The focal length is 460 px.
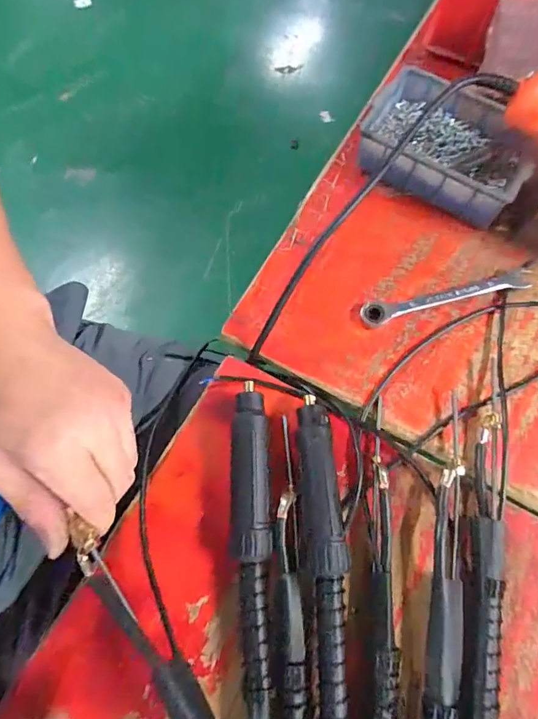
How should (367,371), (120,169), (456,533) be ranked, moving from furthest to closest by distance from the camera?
(120,169), (367,371), (456,533)

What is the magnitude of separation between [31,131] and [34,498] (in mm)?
1816

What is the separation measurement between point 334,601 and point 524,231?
13.06 inches

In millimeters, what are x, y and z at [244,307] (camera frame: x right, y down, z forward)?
(-20, -46, 394)

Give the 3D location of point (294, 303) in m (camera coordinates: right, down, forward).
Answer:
(0.023, -0.050, 0.402)

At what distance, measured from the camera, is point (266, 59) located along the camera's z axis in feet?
5.452

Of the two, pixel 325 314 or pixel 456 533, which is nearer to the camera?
pixel 456 533

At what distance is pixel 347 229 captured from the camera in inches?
16.29

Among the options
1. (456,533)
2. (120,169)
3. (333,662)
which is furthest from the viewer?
(120,169)

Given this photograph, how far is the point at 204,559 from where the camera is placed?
342mm

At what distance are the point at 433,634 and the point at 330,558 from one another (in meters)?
0.083

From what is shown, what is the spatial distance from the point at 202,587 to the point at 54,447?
150mm

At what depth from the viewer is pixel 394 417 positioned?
1.192 feet

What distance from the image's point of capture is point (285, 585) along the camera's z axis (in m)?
0.313

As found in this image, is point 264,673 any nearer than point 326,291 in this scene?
Yes

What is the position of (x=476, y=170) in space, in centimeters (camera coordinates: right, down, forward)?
(19.2, -17.6, 40.9)

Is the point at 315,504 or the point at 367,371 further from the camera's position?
the point at 367,371

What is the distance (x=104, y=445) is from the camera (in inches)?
10.79

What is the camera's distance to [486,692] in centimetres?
29.0

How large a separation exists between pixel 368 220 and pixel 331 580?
295mm

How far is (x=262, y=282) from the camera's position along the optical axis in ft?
1.323

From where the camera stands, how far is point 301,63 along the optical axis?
1.631 meters

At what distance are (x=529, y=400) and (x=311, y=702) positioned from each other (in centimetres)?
26.0
